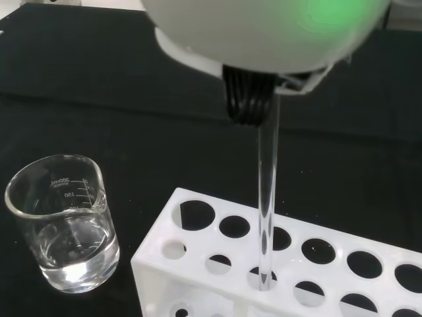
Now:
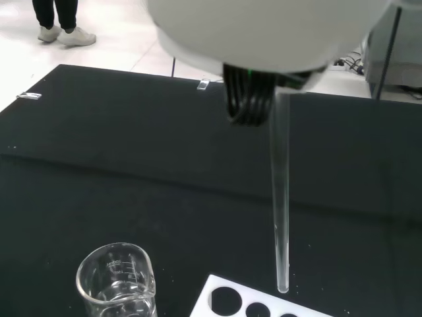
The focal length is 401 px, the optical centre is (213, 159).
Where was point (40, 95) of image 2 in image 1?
[2, 32]
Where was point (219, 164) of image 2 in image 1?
[200, 94]
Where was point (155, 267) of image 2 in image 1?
[121, 199]
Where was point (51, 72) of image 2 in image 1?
[15, 11]
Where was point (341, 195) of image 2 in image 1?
[339, 121]
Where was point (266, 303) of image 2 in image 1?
[246, 216]
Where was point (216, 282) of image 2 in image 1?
[185, 196]
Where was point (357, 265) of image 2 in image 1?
[358, 191]
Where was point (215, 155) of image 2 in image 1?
[196, 86]
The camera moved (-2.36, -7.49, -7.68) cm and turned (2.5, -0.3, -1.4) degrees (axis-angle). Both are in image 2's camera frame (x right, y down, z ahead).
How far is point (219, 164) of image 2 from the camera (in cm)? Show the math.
Same point in image 1: (200, 94)
Lens distortion: small
Corrected for the turn = (200, 94) rotated by (-2.5, 0.3, 1.4) degrees = (204, 112)
Disparity in y = 112 - 164 = -52 px
Pixels from centre = 112 - 159 = -47 px
Depth = (focal length · move down - pixels from centre · move ahead) / disparity = (401 · (-7.49) - (-47) · (-7.68)) / (-52) = (-3003.49 - 360.96) / (-52) = -3364.45 / (-52) = 64.7 cm
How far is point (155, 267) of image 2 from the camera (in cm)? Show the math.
Same point in image 1: (121, 199)
Lens distortion: small
Corrected for the turn = (121, 199) rotated by (-2.5, 0.3, 1.4) degrees = (122, 214)
Disparity in y = 214 - 267 = -53 px
Pixels from centre = 214 - 159 = 55 px
Depth = (focal length · move down - pixels from centre · move ahead) / disparity = (401 · (-7.49) - 55 · (-7.68)) / (-53) = (-3003.49 - (-422.4)) / (-53) = -2581.09 / (-53) = 48.7 cm
